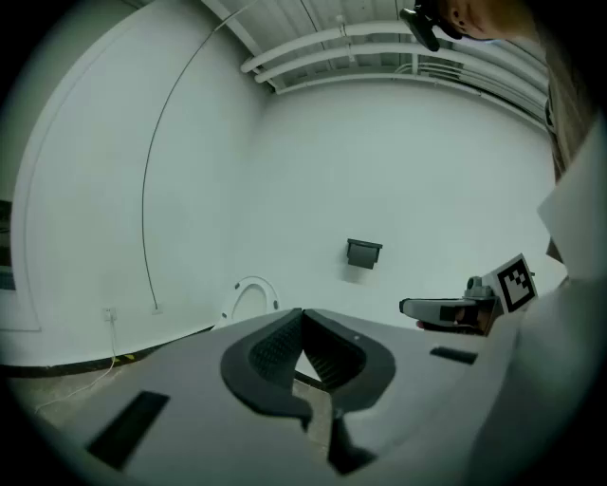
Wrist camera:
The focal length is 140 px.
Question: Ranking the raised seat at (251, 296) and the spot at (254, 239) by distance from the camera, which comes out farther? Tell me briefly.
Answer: The spot at (254, 239) is further away.

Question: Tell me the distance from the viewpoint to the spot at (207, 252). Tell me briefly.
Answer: 41.7 inches, roughly.

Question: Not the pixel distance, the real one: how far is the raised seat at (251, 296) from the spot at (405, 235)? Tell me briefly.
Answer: Best guess: 35.2 inches.

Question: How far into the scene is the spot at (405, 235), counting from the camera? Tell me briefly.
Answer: About 27.6 inches.

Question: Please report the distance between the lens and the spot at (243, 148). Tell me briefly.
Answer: It's roughly 46.1 inches from the lens.

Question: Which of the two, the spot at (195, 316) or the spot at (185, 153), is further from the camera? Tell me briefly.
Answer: The spot at (195, 316), it's more distant.

